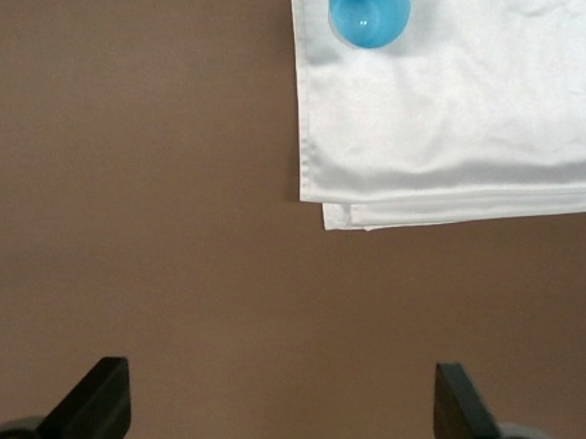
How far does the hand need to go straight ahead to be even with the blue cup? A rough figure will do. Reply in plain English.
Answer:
Approximately 32 cm.
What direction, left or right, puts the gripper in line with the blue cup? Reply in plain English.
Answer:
The blue cup? right.
